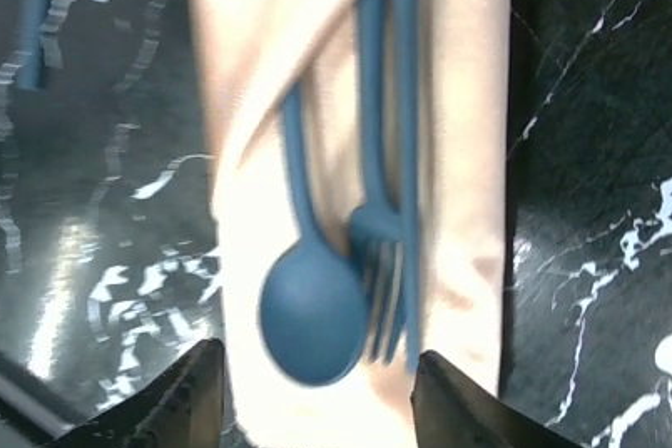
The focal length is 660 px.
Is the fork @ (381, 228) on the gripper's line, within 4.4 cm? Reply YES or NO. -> YES
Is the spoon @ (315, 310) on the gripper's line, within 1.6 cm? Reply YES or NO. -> NO
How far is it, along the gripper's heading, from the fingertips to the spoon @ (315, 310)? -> 4.1 cm
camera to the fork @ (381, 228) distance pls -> 19.4 cm
